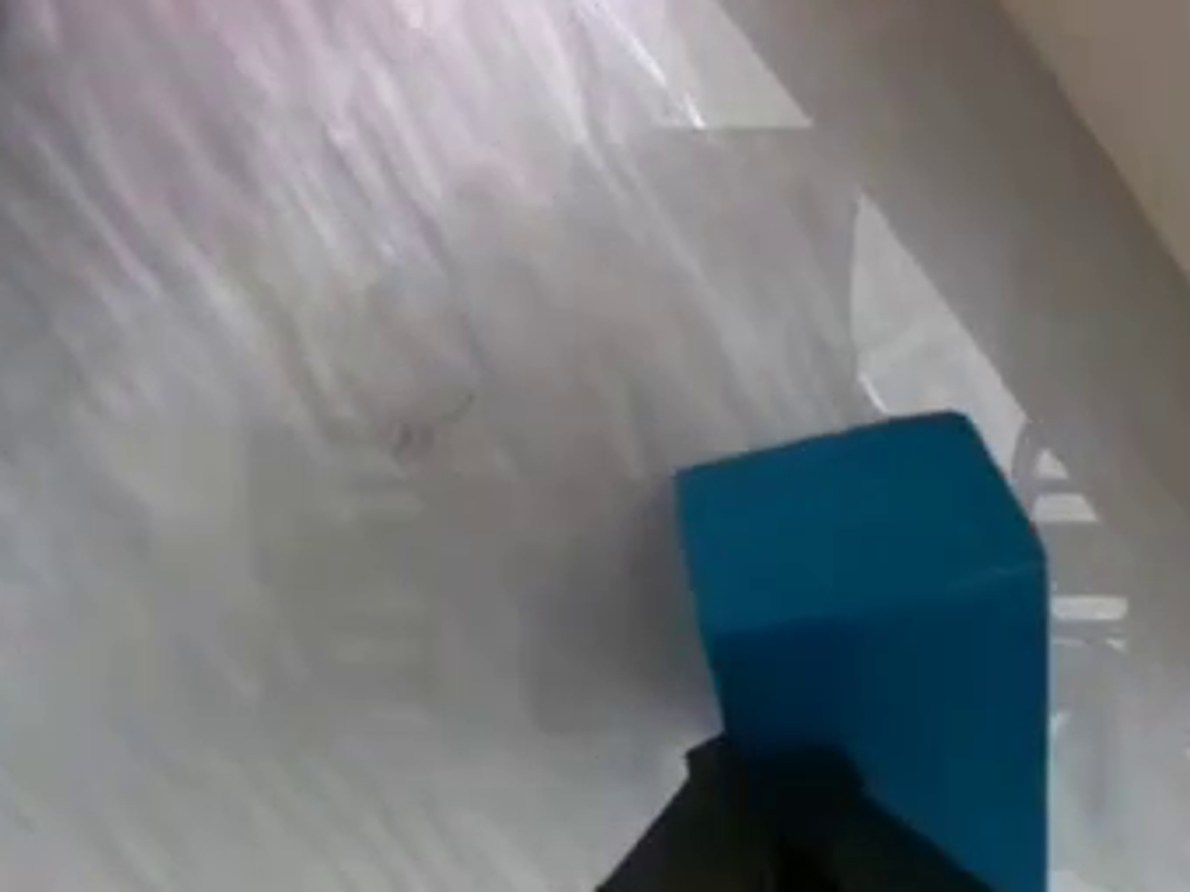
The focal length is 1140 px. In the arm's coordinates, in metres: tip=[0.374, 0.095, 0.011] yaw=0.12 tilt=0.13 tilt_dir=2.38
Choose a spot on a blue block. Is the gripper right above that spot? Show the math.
Blue block: pixel (876, 645)
Spot straight below the gripper: (772, 742)
Offset right in the picture: about 0.008 m
Offset up in the picture: about 0.018 m
Picture right, in the arm's axes = (cos(yaw), sin(yaw)) = (cos(0.12), sin(0.12)) = (0.993, 0.120)
Picture up, in the arm's axes = (-sin(yaw), cos(yaw)) = (-0.120, 0.993)
Move = offset right * picture right + offset up * picture up = 0.008 * (0.993, 0.120) + 0.018 * (-0.120, 0.993) = (0.006, 0.019) m
Goal = tip + move = (0.374, 0.095) + (0.006, 0.019) = (0.380, 0.114) m
Length of the move = sqrt(0.006^2 + 0.019^2) = 0.01992 m
Lined up (within 0.02 m)? 0.01992 < 0.02, so yes
